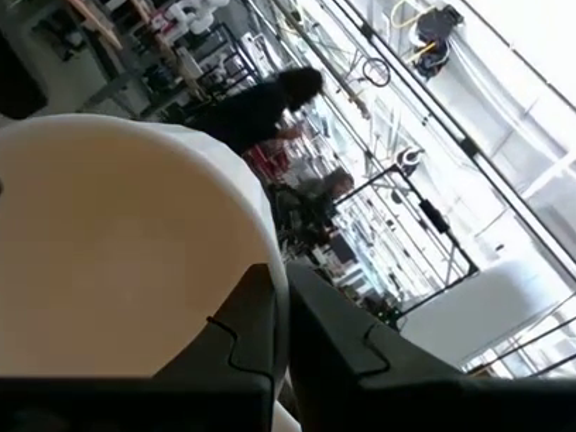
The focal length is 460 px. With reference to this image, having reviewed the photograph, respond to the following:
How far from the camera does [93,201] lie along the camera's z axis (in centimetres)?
10.4

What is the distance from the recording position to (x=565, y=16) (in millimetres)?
2984

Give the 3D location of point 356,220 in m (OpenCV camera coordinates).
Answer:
(0.582, 0.041, 4.103)

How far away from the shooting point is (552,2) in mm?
3005

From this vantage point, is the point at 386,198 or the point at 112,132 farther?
the point at 386,198

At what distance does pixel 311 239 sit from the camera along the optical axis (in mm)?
3233

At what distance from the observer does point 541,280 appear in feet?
12.154

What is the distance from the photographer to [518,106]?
147.88 inches

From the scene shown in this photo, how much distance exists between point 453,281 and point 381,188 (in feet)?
3.329

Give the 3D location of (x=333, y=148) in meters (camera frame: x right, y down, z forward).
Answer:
(0.453, -0.687, 4.764)

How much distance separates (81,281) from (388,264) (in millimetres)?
4020

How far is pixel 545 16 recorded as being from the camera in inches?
122.47

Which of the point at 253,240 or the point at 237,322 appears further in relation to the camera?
the point at 253,240

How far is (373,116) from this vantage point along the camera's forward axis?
4.568 m

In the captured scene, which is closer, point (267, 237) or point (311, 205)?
point (267, 237)

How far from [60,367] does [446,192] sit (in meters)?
4.429

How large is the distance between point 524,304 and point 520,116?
56.72 inches

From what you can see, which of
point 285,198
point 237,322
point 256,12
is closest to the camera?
point 237,322

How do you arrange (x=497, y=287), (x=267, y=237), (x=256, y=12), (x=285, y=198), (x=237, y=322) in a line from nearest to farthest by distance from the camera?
(x=237, y=322)
(x=267, y=237)
(x=285, y=198)
(x=497, y=287)
(x=256, y=12)

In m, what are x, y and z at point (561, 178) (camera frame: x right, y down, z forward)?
(2.051, -0.287, 3.719)

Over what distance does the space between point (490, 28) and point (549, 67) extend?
1.705 feet

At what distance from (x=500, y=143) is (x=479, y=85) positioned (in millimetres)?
515

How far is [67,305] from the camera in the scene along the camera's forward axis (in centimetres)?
11.3
